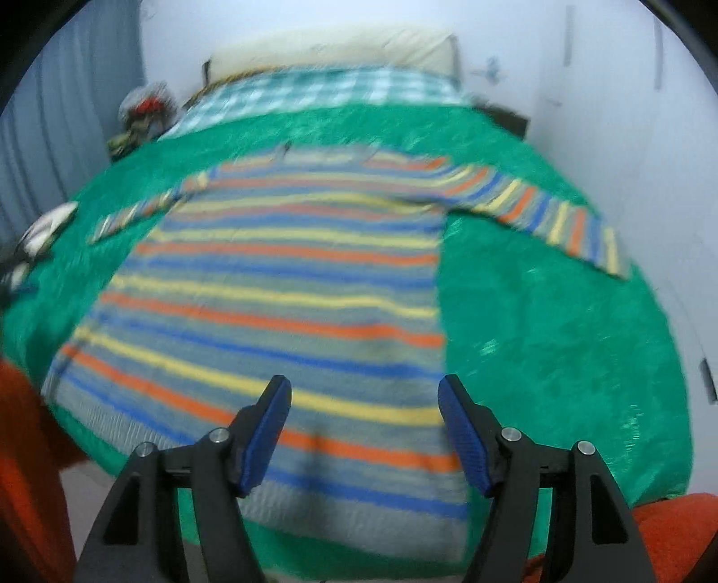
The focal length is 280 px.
Question: Compute the norm of the vector from point x=314, y=502 to point x=167, y=231. Measure in centimeters. Use a full sentence.
Answer: Measured in 3D, the distance from point x=314, y=502 to point x=167, y=231 is 33.9 cm.

Question: Tell me the distance from the camera to point x=258, y=283. Measure in centimeters. Use a full sentence.
Answer: Point x=258, y=283 lies at roughly 21.3 cm from the camera.

Question: Let me check the distance from point x=258, y=283 to point x=290, y=187. Measure in centimeters. Use a full sentence.
Answer: Point x=258, y=283 and point x=290, y=187 are 18.1 cm apart.

Question: From where this photo was taken, how far away is point x=314, y=502, in centimeters? Use a full sentence.
Answer: The camera sees point x=314, y=502 at a depth of 11.3 cm.

Question: How far from the camera would you say point x=167, y=231 is, in centimeters? Use a full sentence.
Answer: The distance between the lens and point x=167, y=231 is 27.6 cm.

Question: Depth of point x=300, y=242 from the viewer, in centimeters? Use a full sentence.
Answer: Point x=300, y=242 sits 24.6 cm from the camera.

Question: Give me the depth of point x=372, y=524. Measure in centimeters. Use a full sentence.
Answer: Point x=372, y=524 appears at a camera distance of 10.5 cm.

